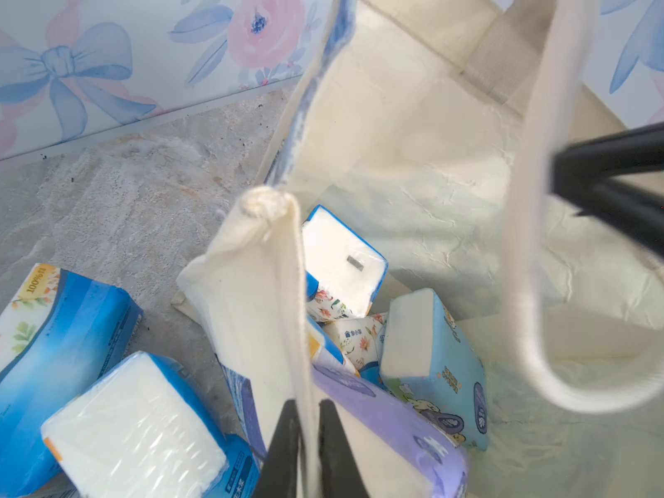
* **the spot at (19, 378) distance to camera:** 6.7 inches
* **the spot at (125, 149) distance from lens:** 13.2 inches
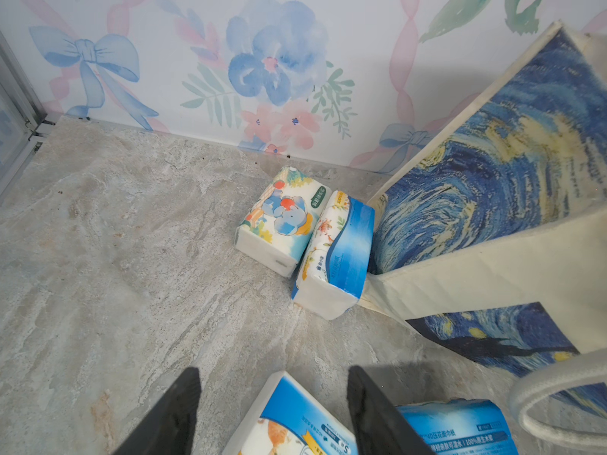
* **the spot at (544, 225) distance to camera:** 7.7 inches
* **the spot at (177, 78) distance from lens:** 15.2 inches
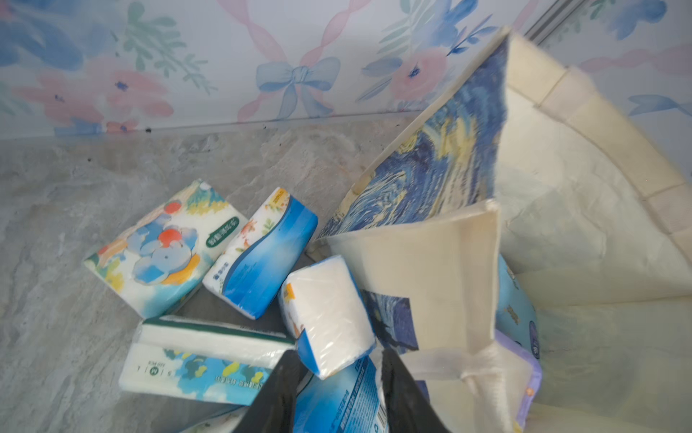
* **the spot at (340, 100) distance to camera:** 19.1 inches
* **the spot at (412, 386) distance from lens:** 2.8 inches
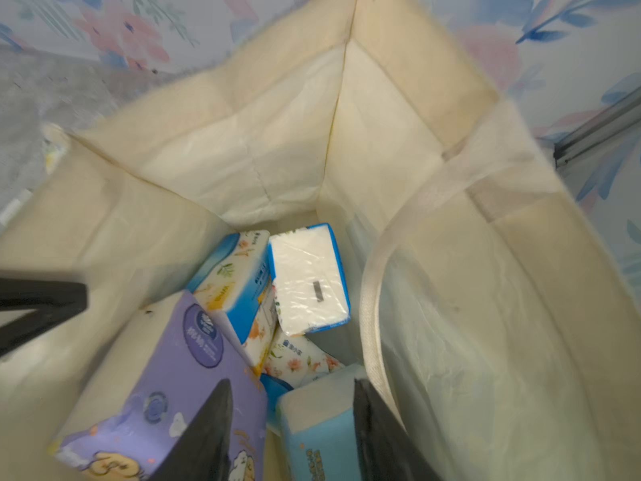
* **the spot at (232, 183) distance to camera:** 8.8 inches
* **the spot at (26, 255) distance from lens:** 4.1 inches
